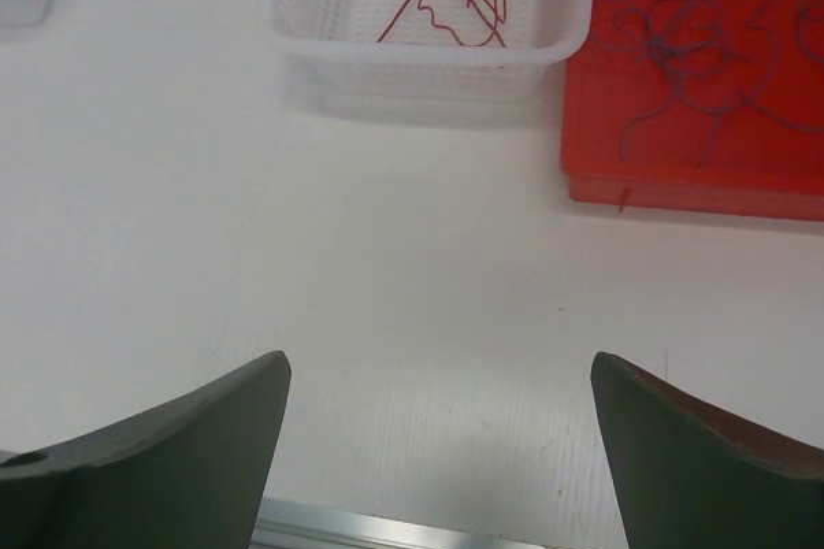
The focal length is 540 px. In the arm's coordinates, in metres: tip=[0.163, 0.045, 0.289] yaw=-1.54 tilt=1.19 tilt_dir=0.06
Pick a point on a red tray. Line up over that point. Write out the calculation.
Red tray: pixel (758, 180)
Going straight down, the gripper lands at: (466, 430)
Gap right in the image ≈ 0.214 m
Gap up in the image ≈ 0.168 m
Image right, in the arm's axes = (cos(yaw), sin(yaw)) = (cos(-1.54), sin(-1.54)) = (0.031, -1.000)
Image up, in the arm's axes = (-sin(yaw), cos(yaw)) = (1.000, 0.031)
Move = gap right × image right + gap up × image up = 0.214 × (0.031, -1.000) + 0.168 × (1.000, 0.031) = (0.175, -0.209) m
Target = tip + move = (0.163, 0.045) + (0.175, -0.209) = (0.338, -0.164) m
Distance to move = √(0.175² + (-0.209)²) = 0.273 m
Lined up to begin with (within 0.02 m)? 0.273 ≥ 0.02, so no
